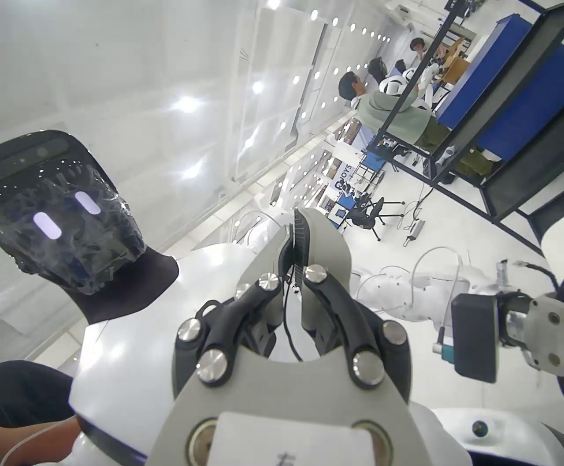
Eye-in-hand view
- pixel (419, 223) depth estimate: 2.66 meters
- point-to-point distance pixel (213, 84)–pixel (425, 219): 4.11 meters
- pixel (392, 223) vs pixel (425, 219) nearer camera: pixel (425, 219)
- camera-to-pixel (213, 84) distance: 3.71 meters
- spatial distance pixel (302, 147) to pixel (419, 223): 4.61 meters
